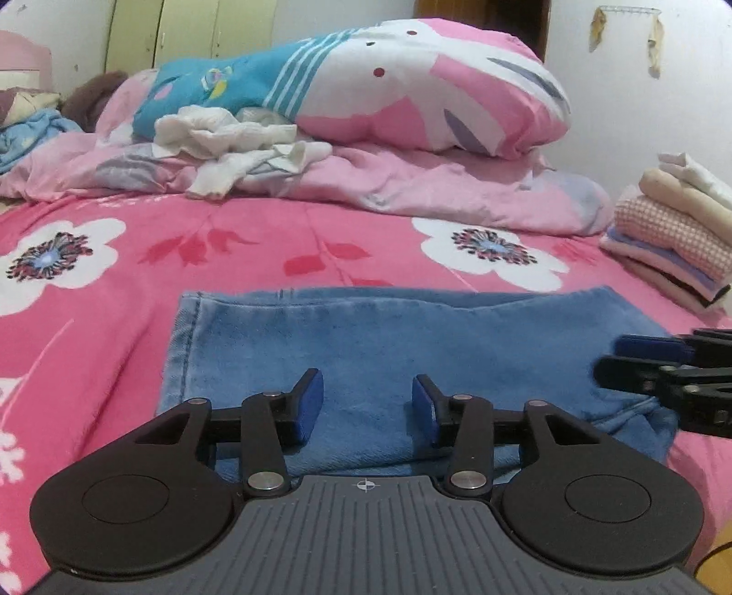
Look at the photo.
In camera coordinates, the big pillow near x=412, y=87 has a depth of 56.7 cm.
In camera coordinates, the point at x=553, y=194 has a depth of 67.0 cm.
In camera coordinates, the crumpled white garment near x=237, y=142 has a depth of 51.8 cm.
In camera coordinates, the pink flowered bedspread near x=283, y=247 has a depth of 37.7 cm.
In camera coordinates, the pink duvet near x=412, y=183 has a depth of 55.0 cm.
In camera coordinates, the point at x=646, y=370 has a depth of 13.6 cm.
